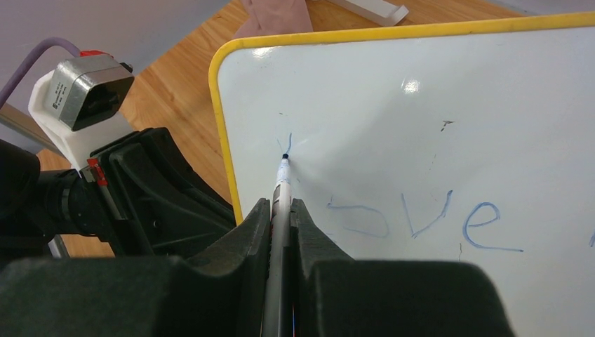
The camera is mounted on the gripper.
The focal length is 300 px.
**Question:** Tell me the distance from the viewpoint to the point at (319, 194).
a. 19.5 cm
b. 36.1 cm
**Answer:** a

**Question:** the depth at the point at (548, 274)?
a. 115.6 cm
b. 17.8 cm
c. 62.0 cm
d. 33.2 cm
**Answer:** b

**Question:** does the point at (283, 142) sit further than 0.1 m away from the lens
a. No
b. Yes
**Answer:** b

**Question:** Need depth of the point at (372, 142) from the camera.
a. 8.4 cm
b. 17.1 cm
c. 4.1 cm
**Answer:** b

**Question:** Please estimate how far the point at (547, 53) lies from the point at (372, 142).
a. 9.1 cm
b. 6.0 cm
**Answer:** a

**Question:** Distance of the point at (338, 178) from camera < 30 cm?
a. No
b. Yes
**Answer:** b

